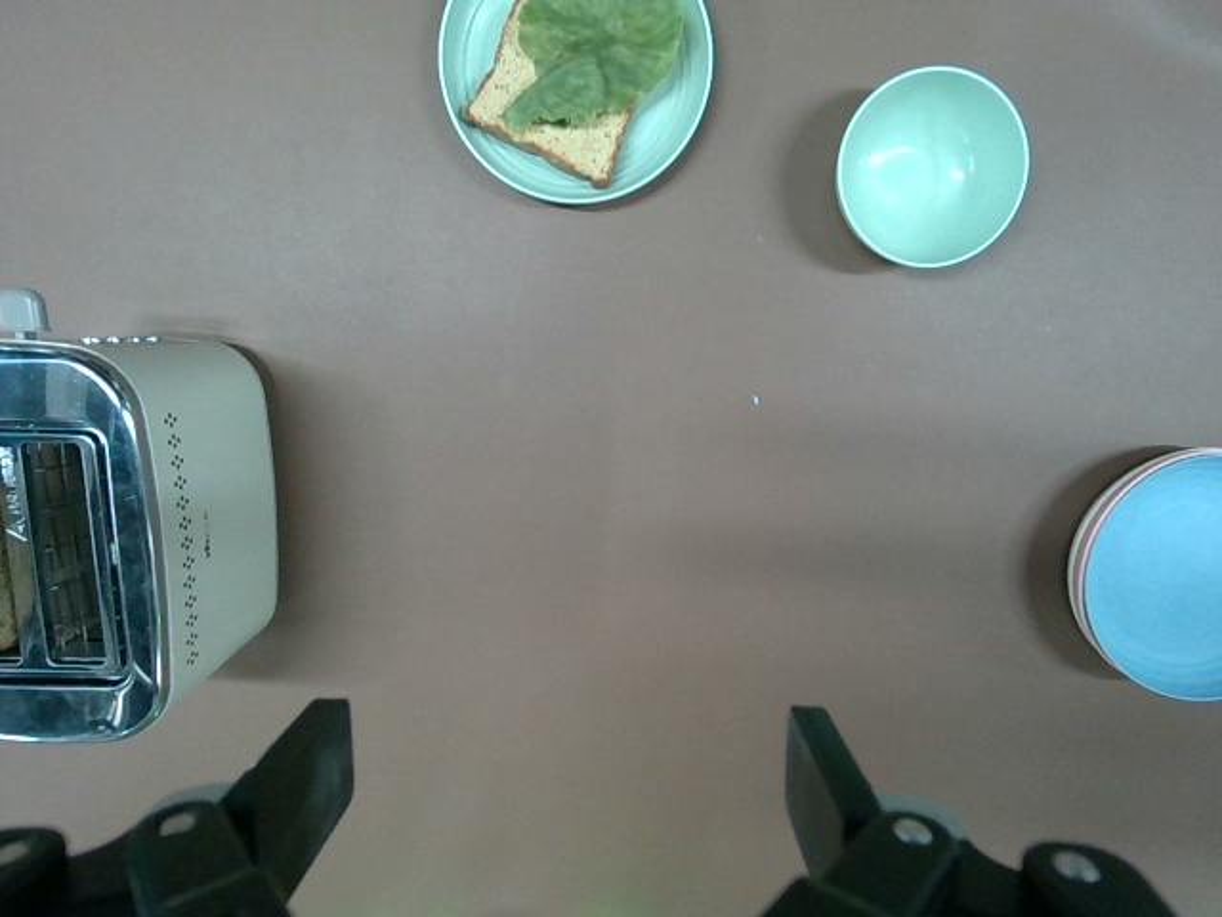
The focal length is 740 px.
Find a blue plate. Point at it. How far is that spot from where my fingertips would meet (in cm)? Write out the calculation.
Where the fingertips would meet: pixel (570, 746), depth ≈ 16.4 cm
Blue plate: pixel (1165, 575), depth ≈ 60.0 cm
Forward = object depth - fingertip depth = 60.0 - 16.4 = 43.6 cm
Right of the fingertips ≈ 46.0 cm
Down from the fingertips ≈ 2.7 cm
Total distance = √(forward² + right² + down²) = √(43.6² + 46.0² + 2.7²) = 63.4 cm
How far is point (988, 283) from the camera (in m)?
0.584
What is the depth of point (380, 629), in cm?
63.6
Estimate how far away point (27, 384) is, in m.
0.421
